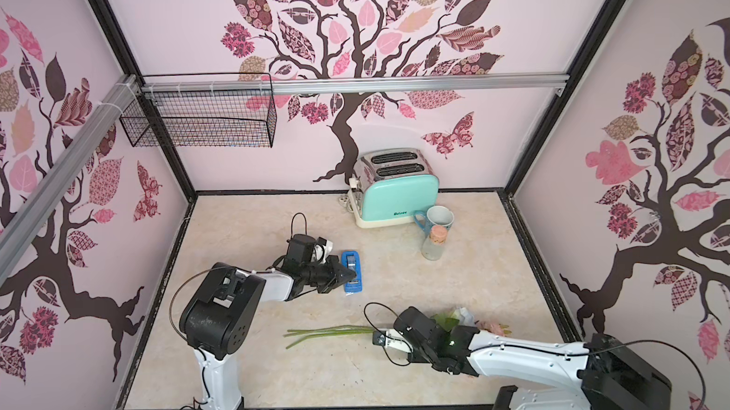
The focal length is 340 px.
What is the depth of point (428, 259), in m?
1.05
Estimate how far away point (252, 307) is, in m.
0.55
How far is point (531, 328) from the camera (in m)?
0.91
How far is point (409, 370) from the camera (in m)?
0.84
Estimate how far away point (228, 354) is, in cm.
52.0
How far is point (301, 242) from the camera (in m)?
0.80
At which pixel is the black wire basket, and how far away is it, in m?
(208, 111), 0.962 m
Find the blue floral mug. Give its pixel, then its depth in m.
(441, 215), 1.058 m
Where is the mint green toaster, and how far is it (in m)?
(388, 186), 1.004 m
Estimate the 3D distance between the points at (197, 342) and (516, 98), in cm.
106.9
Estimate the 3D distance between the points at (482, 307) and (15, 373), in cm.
104.0
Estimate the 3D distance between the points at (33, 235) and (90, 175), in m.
0.23
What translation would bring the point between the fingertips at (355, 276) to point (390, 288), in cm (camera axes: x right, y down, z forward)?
10.3, 4.4, 4.7
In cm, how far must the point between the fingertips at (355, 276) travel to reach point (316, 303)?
13.9
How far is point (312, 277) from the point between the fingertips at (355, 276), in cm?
14.8
